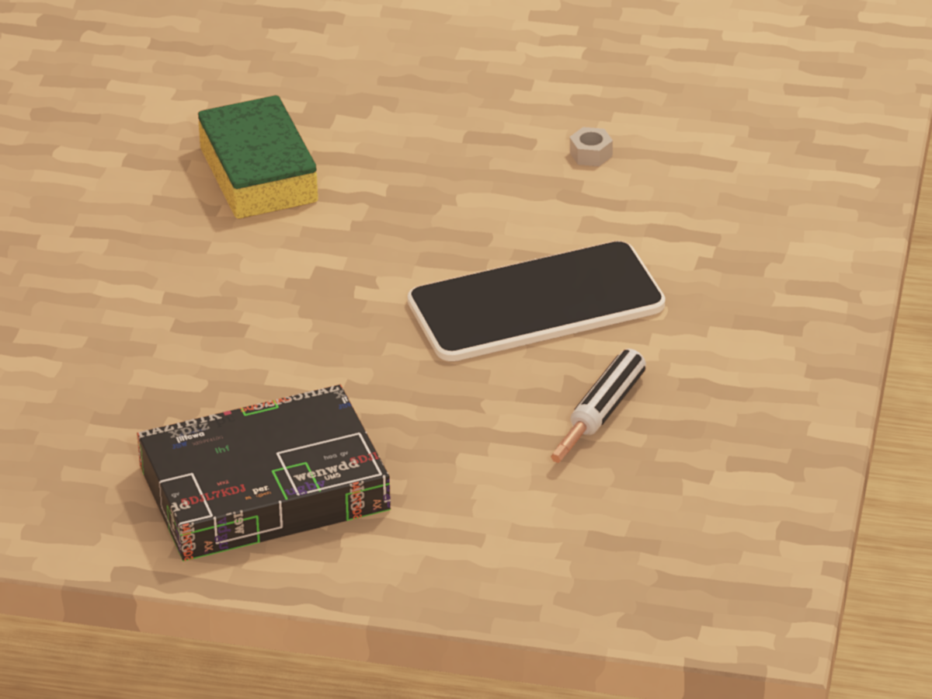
- For this image, is the phone @ (535, 300) less than 1.2 meters away from the camera?
- No
- What's the range from the camera to pixel (147, 433)?
- 2.29 meters
- Camera-to-screwdriver @ (603, 398) range?
- 2.32 meters
- the box @ (263, 472) vs pixel (851, 580), which is further away
- Pixel (851, 580)
- Where along the depth axis is the sponge @ (258, 156), counting from the camera?
- 2.51 meters
- Distance of pixel (710, 129) from the lens?
- 2.58 meters
